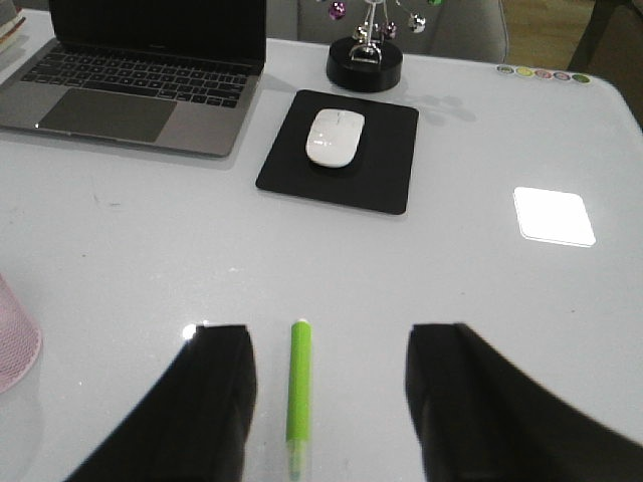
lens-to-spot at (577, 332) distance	429 mm
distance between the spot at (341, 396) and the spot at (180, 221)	232 mm
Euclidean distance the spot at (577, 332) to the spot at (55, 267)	459 mm
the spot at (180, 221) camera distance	489 mm
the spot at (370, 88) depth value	673 mm
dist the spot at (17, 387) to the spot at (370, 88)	522 mm
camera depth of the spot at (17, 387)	365 mm
